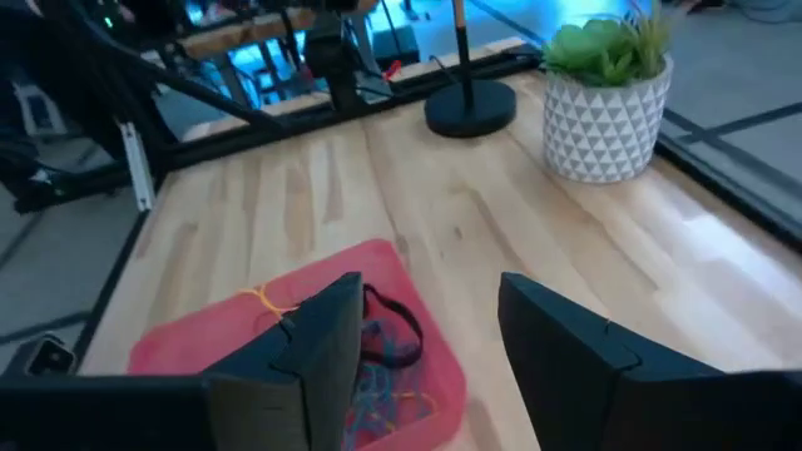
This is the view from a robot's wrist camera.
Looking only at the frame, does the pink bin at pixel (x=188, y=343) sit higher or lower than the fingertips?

Lower

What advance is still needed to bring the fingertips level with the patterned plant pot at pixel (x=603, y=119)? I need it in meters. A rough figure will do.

0.35 m

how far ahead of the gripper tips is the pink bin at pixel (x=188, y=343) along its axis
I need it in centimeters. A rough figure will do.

22 cm

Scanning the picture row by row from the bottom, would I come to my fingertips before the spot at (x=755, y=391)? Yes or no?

No

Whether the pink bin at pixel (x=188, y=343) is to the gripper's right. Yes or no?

No

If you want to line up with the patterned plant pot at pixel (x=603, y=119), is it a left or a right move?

Right

